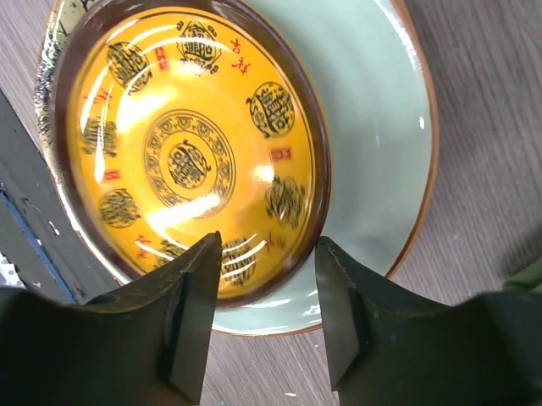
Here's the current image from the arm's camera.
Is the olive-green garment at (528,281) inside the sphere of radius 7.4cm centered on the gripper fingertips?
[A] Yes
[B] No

[B]

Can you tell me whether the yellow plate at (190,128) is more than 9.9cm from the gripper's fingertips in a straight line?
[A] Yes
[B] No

[B]

